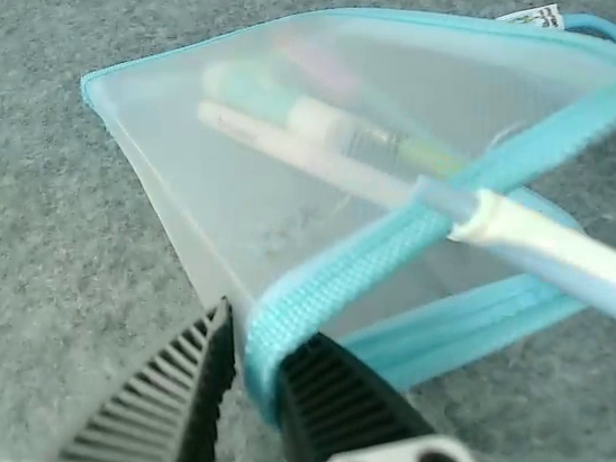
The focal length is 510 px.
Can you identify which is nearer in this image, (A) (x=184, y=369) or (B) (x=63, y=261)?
(A) (x=184, y=369)

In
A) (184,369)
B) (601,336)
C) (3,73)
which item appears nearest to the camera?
(184,369)

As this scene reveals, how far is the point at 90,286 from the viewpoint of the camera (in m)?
0.199

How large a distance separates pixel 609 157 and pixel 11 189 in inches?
9.78

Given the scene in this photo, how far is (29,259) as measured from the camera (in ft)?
0.682

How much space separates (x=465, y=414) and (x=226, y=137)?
0.447ft

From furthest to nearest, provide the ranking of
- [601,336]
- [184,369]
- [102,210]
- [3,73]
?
[3,73]
[102,210]
[601,336]
[184,369]

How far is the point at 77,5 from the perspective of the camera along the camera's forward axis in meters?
0.281

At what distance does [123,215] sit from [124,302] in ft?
0.126

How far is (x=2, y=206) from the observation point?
0.724 feet

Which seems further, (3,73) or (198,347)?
(3,73)

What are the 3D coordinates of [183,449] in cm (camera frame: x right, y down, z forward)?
(-1.9, 3.4, 7.9)

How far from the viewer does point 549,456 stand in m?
0.159

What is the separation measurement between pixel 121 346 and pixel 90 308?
21 millimetres

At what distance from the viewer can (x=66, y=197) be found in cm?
21.8

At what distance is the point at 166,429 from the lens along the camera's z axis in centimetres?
8.2

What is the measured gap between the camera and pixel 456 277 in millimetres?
173

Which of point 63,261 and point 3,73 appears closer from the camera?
point 63,261

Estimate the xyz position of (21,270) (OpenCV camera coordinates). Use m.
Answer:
(-0.118, 0.016, 0.206)

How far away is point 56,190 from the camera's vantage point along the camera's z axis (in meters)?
0.220

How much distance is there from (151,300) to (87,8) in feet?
0.605

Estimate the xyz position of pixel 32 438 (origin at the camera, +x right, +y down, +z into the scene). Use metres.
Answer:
(-0.098, 0.074, 0.178)

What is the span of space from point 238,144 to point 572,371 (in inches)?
5.70
